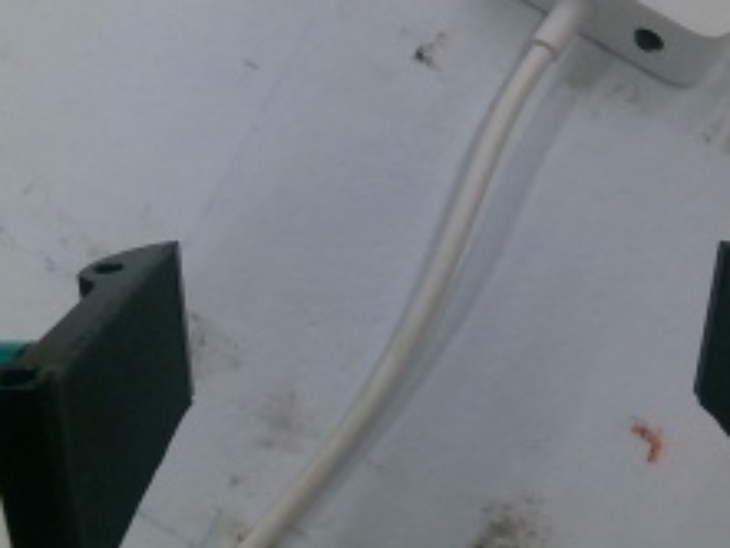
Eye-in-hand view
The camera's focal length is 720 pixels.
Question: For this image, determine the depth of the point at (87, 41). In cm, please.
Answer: Around 25.3 centimeters.

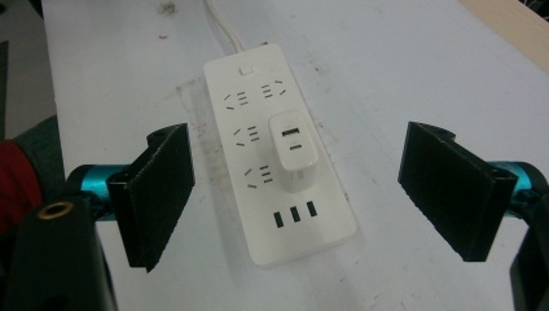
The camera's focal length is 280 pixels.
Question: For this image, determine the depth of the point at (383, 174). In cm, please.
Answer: Around 26.4 centimeters.

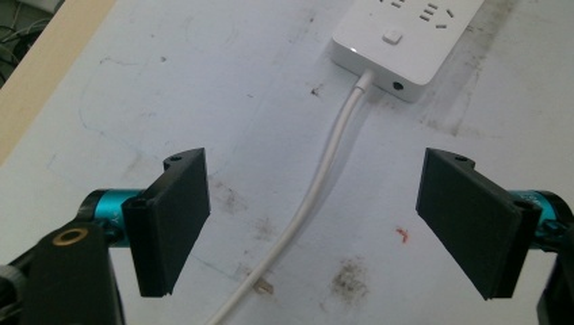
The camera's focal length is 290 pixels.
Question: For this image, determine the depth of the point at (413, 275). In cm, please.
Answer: Around 21.3 centimeters.

